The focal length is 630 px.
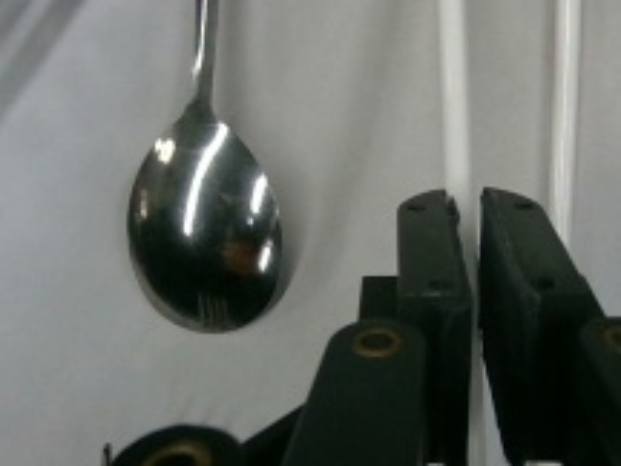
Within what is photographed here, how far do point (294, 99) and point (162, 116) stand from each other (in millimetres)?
35

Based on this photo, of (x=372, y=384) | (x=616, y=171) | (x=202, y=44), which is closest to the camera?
(x=372, y=384)

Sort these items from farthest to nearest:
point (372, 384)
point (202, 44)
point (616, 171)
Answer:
point (202, 44) > point (616, 171) > point (372, 384)

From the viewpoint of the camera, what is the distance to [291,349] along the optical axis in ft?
0.512

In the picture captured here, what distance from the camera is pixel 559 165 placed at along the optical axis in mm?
152

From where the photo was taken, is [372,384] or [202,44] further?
[202,44]

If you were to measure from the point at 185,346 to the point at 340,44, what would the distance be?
87mm

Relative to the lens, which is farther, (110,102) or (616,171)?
(110,102)

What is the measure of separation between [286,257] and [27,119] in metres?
0.078

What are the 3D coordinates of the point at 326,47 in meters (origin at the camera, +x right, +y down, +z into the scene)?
(0.005, -0.050, 0.167)

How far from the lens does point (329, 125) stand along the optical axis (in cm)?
16.4

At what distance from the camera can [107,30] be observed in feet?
0.582

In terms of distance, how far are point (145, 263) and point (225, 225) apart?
22 mm

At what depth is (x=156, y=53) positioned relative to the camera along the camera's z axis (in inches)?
6.86

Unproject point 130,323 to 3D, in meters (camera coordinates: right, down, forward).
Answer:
(-0.043, 0.022, 0.163)

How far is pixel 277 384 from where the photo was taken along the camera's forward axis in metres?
0.155

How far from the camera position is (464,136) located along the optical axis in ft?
0.512

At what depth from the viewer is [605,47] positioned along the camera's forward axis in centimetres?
15.5

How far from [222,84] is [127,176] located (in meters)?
0.034

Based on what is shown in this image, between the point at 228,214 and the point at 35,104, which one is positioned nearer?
the point at 228,214

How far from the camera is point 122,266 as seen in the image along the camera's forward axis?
0.166 meters

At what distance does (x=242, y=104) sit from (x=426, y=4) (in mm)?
57

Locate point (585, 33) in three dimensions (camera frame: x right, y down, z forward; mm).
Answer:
(74, -54, 157)
